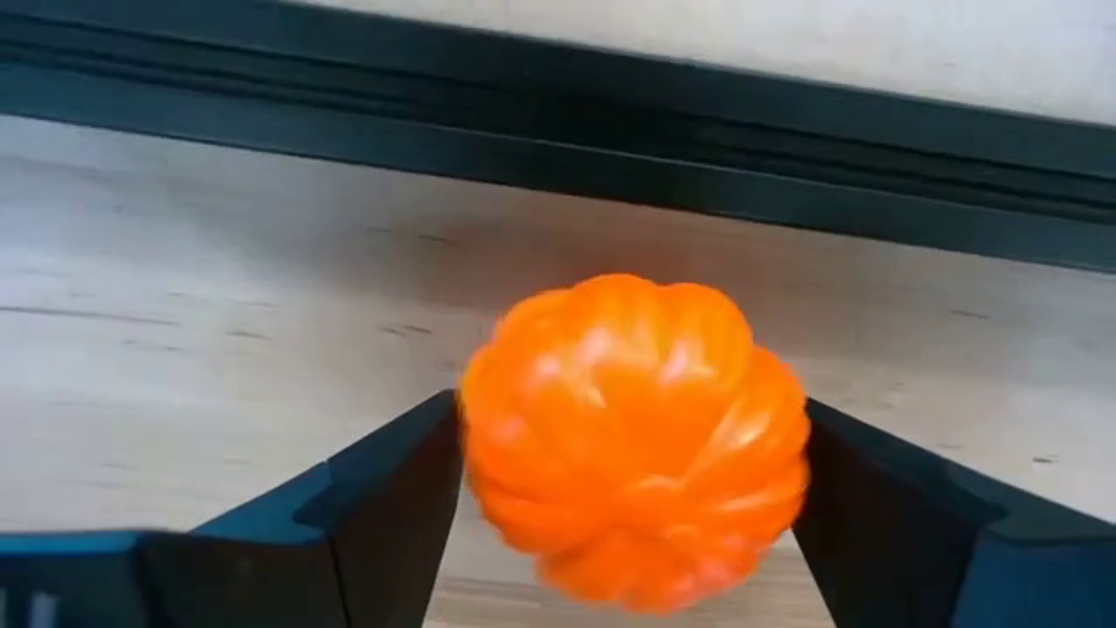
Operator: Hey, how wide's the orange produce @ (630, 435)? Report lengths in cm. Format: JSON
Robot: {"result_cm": 4.6}
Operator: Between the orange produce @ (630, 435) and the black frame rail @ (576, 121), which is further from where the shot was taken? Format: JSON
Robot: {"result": "black frame rail"}
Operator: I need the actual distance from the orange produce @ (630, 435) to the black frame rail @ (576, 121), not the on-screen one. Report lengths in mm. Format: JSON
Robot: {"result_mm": 54}
